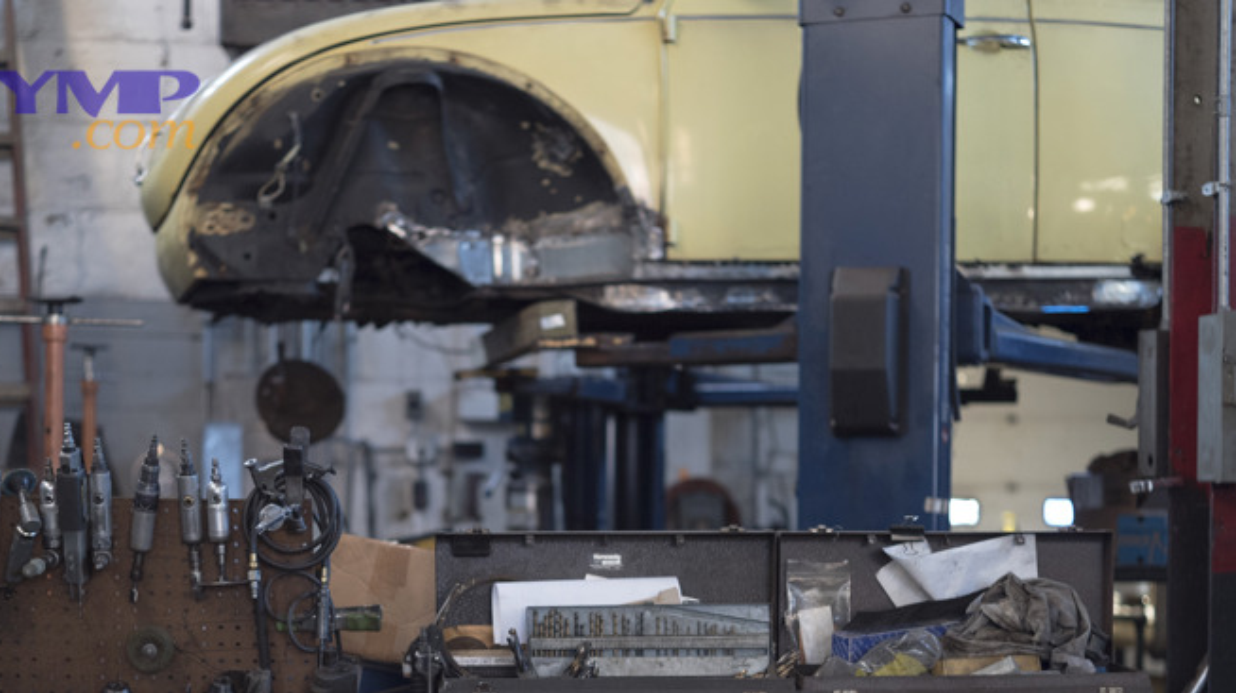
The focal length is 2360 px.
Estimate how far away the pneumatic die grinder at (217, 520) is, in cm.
352.0
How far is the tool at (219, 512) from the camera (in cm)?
352.0
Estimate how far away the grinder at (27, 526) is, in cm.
351.0
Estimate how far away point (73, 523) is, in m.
3.452
